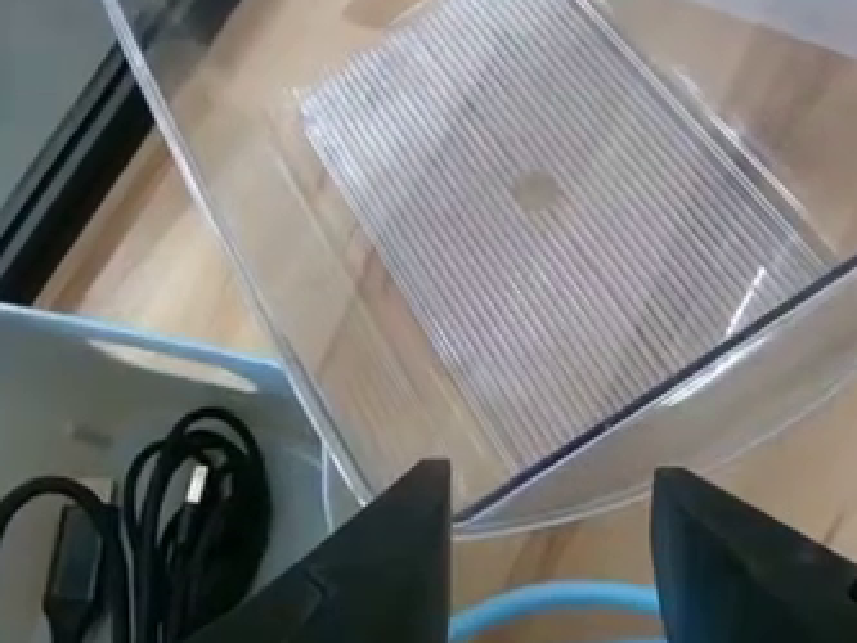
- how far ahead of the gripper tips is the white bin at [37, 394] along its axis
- 0.147 meters.
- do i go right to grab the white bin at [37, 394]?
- No.
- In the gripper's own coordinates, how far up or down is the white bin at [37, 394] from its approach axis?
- Down 0.047 meters.
